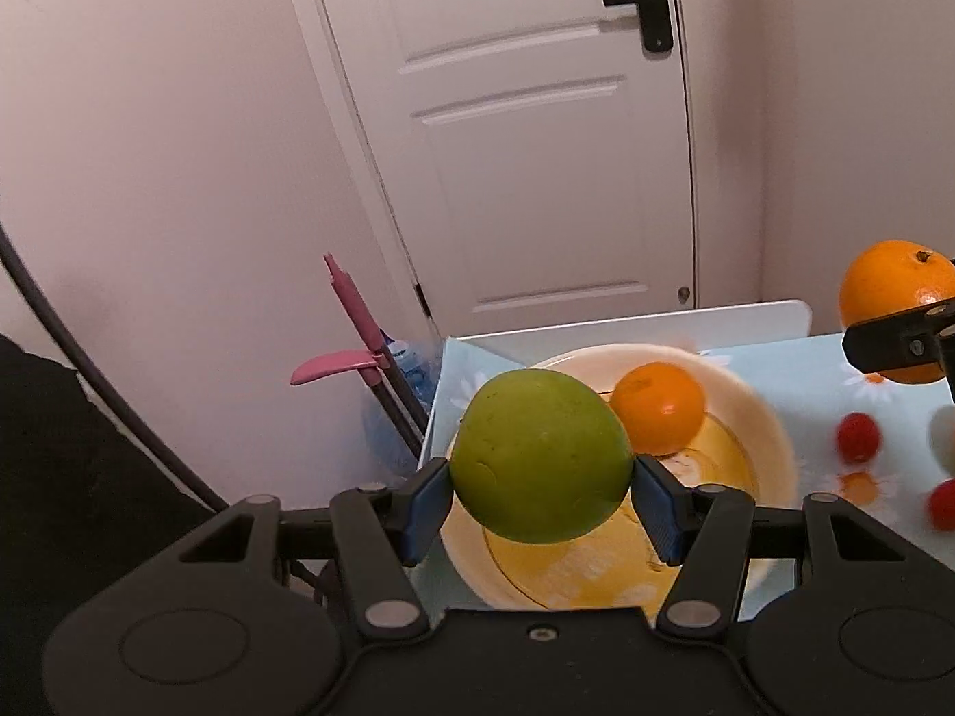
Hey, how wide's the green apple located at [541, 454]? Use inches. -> 2.0 in.
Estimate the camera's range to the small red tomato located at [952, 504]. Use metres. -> 0.215 m.
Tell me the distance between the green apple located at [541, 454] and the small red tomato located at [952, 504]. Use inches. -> 10.2 in.
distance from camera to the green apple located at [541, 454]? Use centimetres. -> 13.2 cm.
